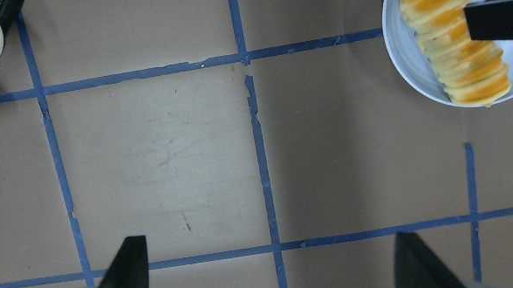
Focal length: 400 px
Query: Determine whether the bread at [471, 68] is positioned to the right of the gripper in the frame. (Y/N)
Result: Y
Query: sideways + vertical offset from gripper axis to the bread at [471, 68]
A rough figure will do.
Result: 0.22 m right, 0.06 m up
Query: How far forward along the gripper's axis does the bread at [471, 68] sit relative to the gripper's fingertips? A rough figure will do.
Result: 0.25 m
